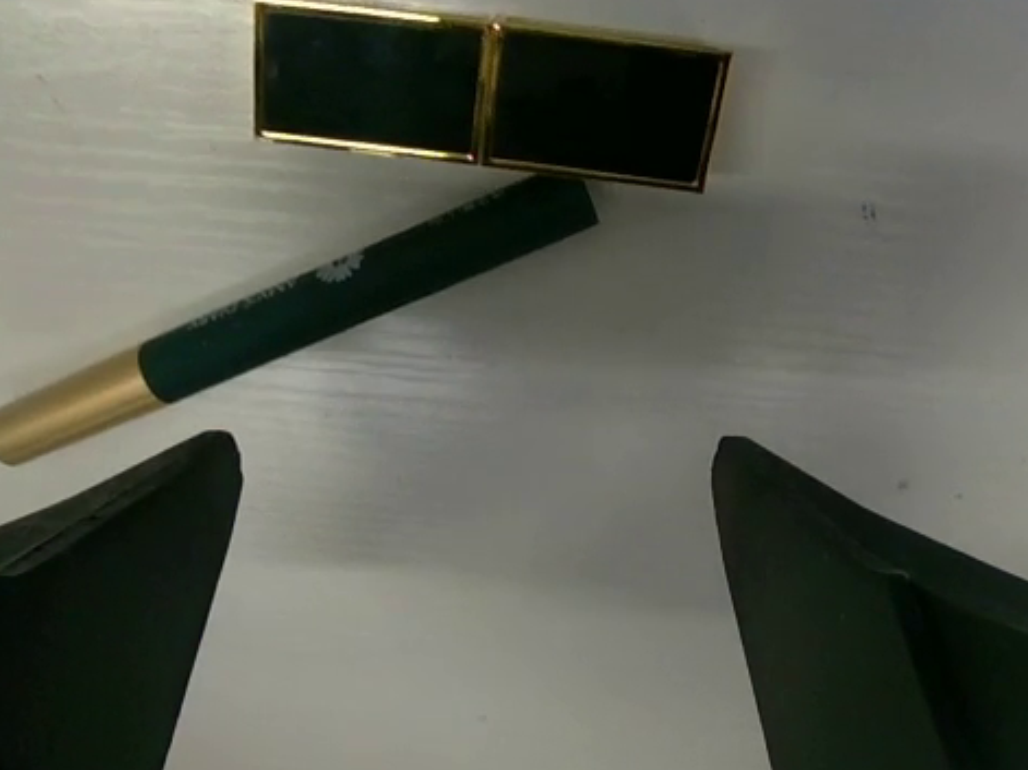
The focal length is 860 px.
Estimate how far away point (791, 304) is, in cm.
16.9
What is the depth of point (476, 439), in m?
0.18
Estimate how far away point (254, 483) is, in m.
0.19
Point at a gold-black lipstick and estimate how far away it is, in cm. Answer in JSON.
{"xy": [492, 94], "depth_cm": 13.4}
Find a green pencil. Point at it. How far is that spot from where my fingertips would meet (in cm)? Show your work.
Where the fingertips would meet: at (472, 455), depth ≈ 14.9 cm
Green pencil: at (315, 313), depth ≈ 16.1 cm
Ahead = object depth - fingertip depth = 16.1 - 14.9 = 1.2 cm
Right of the fingertips ≈ -3.0 cm
Down from the fingertips ≈ -2.5 cm
Total distance = sqrt(ahead^2 + right^2 + down^2) = sqrt(1.2^2 + (-3.0)^2 + (-2.5)^2) = 4.1 cm
